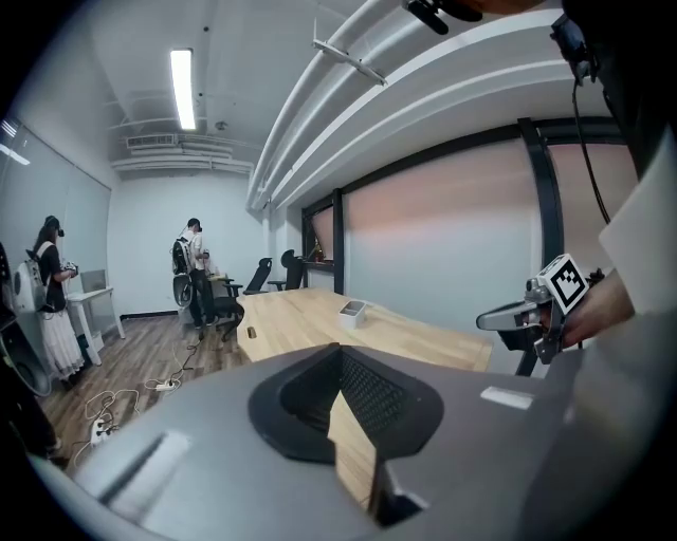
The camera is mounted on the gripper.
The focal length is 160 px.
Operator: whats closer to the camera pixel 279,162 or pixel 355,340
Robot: Pixel 355,340 is nearer.
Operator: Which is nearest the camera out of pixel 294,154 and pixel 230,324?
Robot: Looks like pixel 294,154.
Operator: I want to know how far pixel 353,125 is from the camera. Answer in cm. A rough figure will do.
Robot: 94 centimetres or so.
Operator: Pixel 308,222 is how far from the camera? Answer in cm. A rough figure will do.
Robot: The depth is 250 centimetres.
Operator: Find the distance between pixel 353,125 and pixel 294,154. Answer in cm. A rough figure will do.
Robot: Roughly 66 centimetres in a straight line.
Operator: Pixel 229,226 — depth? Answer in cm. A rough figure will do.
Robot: Maybe 276 centimetres.
